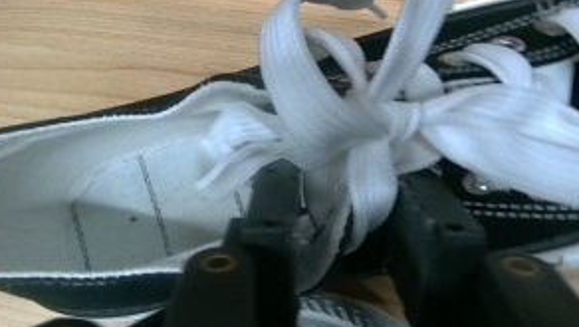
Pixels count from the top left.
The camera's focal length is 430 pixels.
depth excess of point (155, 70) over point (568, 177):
9.3 cm
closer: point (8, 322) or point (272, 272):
point (272, 272)
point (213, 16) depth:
19.0 cm
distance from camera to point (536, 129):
9.3 cm
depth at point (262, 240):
7.6 cm
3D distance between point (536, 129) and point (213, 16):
14.2 cm
